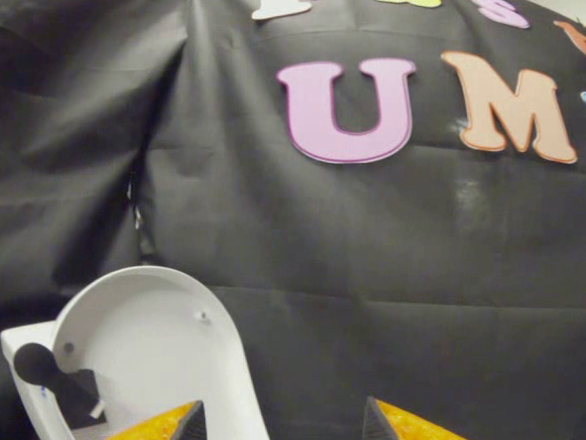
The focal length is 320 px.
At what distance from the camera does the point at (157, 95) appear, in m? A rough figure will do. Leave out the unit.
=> 0.75
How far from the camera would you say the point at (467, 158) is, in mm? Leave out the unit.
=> 598
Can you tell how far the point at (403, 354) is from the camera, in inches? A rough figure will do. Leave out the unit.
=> 23
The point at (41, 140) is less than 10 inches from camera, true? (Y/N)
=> N
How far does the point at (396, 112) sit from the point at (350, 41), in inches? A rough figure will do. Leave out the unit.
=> 10
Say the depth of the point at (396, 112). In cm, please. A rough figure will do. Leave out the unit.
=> 64
